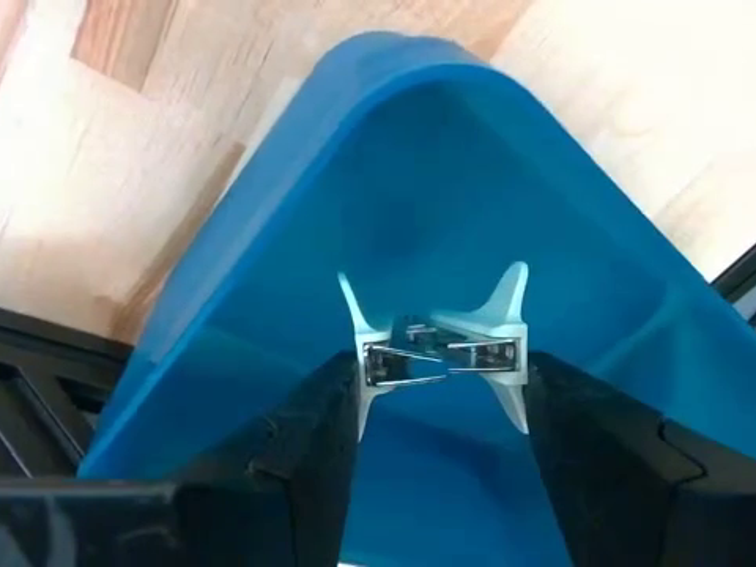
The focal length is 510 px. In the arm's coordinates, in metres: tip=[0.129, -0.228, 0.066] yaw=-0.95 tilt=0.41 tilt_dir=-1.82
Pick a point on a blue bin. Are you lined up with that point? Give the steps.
Blue bin: pixel (418, 180)
Where the gripper would land: (368, 224)
Error right in the picture ≈ 0.016 m
Error up in the picture ≈ 0.014 m
Picture right, in the arm's axes = (cos(yaw), sin(yaw)) = (cos(-0.95), sin(-0.95)) = (0.582, -0.813)
Picture up, in the arm's axes = (-sin(yaw), cos(yaw)) = (0.813, 0.582)
Move = error right × picture right + error up × picture up = 0.016 × (0.582, -0.813) + 0.014 × (0.813, 0.582) = (0.021, -0.005) m
Target = tip + move = (0.129, -0.228) + (0.021, -0.005) = (0.150, -0.233) m
Length of the move = √(0.021² + (-0.005)²) = 0.022 m
Lined up (within 0.02 m)? 0.022 ≥ 0.02, so no
